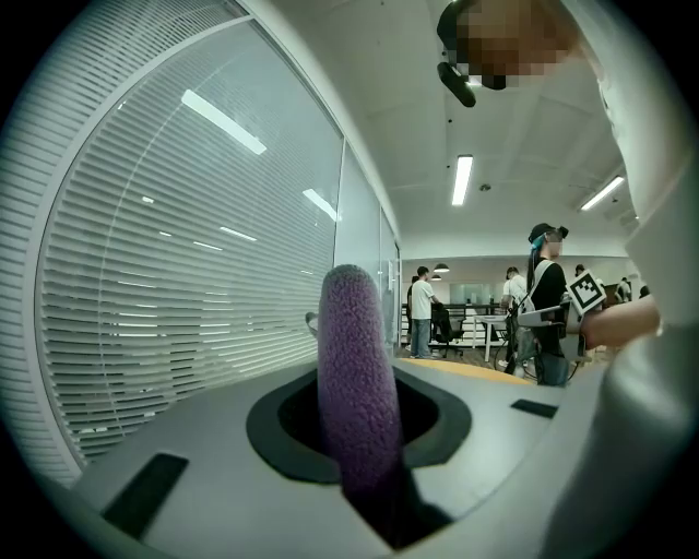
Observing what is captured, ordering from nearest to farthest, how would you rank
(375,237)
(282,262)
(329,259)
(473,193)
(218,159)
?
(218,159)
(282,262)
(329,259)
(375,237)
(473,193)

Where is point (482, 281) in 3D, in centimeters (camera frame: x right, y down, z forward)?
(388.7, 13.9, 421.9)

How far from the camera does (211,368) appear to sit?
35.3 cm

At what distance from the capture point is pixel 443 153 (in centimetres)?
232.9

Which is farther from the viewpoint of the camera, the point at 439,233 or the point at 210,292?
the point at 439,233

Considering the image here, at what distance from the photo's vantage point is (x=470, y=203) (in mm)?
3416

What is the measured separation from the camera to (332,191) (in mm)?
1003

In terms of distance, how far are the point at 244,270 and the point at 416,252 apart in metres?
4.06

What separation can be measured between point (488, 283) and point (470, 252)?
163.9 centimetres

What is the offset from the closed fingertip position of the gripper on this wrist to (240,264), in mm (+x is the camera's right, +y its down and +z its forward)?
(-371, -92, 363)

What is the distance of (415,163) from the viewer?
2.67 metres

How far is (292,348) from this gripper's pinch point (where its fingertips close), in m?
0.68

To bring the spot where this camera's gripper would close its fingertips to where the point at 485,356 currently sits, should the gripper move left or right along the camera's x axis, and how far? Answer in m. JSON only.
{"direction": "right", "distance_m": 2.306}

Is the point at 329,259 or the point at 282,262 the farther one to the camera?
the point at 329,259

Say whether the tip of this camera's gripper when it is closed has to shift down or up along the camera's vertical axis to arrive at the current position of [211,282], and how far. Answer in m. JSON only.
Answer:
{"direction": "up", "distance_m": 0.037}

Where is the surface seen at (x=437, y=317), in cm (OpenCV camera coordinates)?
(157.3, 75.9, 282.9)

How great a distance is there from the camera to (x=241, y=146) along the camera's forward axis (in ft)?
1.41

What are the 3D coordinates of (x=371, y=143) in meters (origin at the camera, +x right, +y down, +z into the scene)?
(0.271, -1.908, 1.974)

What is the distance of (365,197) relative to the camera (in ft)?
5.24

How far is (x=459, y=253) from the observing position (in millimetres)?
3543

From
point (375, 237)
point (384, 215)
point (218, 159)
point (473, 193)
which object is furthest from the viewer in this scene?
point (473, 193)

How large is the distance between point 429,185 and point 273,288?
3885mm

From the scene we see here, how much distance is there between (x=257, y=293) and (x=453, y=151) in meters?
3.65

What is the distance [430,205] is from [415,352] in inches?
137.37

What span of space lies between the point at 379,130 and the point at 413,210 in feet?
7.74

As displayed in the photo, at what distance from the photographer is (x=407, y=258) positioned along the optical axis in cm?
407.4

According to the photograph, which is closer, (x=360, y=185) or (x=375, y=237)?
(x=360, y=185)
